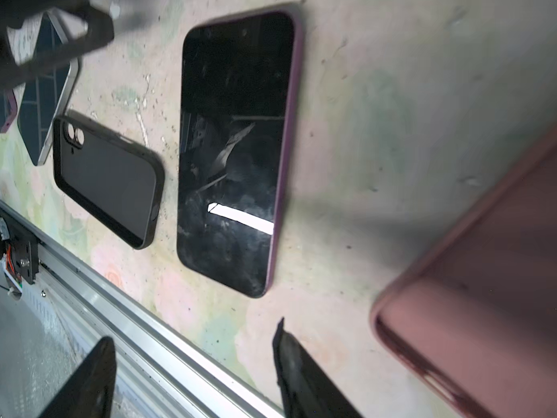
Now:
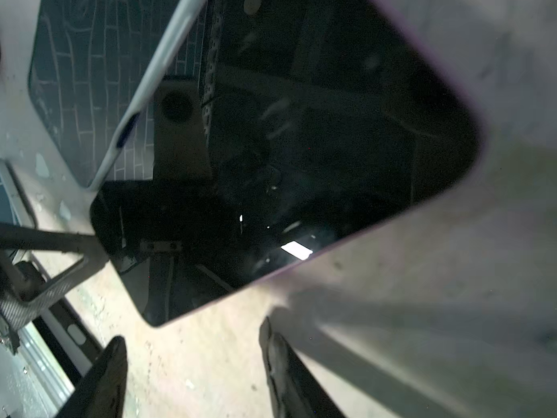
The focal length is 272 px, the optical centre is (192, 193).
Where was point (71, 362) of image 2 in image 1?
[103, 210]
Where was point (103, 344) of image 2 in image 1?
[142, 140]
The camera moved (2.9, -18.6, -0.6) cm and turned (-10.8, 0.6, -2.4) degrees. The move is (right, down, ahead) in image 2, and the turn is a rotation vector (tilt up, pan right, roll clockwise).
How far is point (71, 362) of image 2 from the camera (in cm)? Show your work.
Match in image 1: (103, 210)
Lens distortion: small, but non-square pixels can throw off triangulation
Depth by eye ≈ 25.7 cm
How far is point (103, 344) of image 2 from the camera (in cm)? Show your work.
Match in image 1: (142, 140)
Lens distortion: small, but non-square pixels can throw off triangulation
Depth by eye ≈ 20.6 cm
